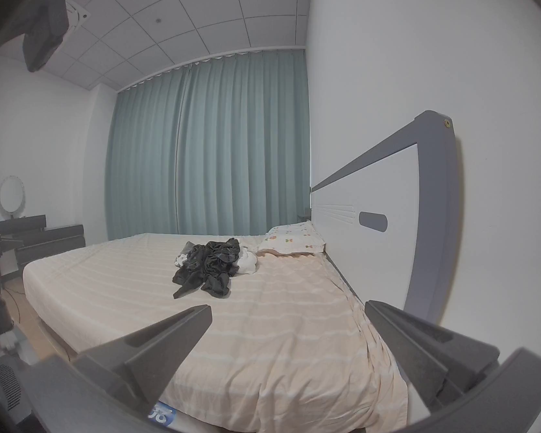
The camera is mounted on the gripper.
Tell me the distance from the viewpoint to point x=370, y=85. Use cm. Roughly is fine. About 35 centimeters.
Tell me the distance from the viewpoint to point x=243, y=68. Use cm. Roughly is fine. About 186 centimeters.
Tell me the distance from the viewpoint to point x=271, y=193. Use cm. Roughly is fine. About 197 centimeters.
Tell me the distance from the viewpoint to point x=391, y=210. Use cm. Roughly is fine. About 30 centimeters.
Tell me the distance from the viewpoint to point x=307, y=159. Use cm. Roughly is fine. About 190 centimeters.
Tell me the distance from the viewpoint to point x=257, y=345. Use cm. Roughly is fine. About 32 centimeters.
